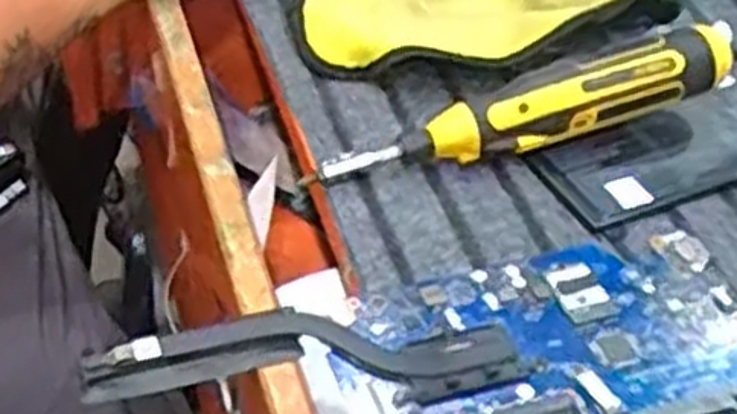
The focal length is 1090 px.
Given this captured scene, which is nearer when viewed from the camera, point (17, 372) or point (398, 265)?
point (398, 265)

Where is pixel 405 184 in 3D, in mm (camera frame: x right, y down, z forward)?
(18, -11, 541)

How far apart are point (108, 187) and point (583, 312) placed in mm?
845

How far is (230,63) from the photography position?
2.775 feet

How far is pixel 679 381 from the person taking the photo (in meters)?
0.46

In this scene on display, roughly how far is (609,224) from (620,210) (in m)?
0.01

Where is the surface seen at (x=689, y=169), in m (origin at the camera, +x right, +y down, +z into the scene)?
(0.163, -0.019, 0.561)

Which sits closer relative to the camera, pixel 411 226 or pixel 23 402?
pixel 411 226

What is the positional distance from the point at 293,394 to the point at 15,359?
268mm

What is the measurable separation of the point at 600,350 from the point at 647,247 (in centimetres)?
7.2

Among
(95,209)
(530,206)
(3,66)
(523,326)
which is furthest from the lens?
(95,209)

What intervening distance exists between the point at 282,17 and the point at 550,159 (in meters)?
0.19

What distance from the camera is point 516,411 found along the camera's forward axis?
0.44 meters

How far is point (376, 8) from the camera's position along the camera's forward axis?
0.64 m

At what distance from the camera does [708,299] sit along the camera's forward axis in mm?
491

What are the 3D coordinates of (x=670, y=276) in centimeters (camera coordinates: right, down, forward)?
(13.8, 3.2, 50.3)

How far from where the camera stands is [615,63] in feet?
1.80

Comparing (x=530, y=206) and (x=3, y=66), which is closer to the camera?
(x=530, y=206)

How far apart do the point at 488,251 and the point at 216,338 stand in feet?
0.45

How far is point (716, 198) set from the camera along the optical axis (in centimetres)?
54.9

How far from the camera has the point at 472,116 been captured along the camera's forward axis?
53.9 cm

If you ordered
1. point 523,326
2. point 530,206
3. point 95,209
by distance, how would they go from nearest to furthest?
point 523,326 → point 530,206 → point 95,209

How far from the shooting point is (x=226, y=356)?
1.471 ft
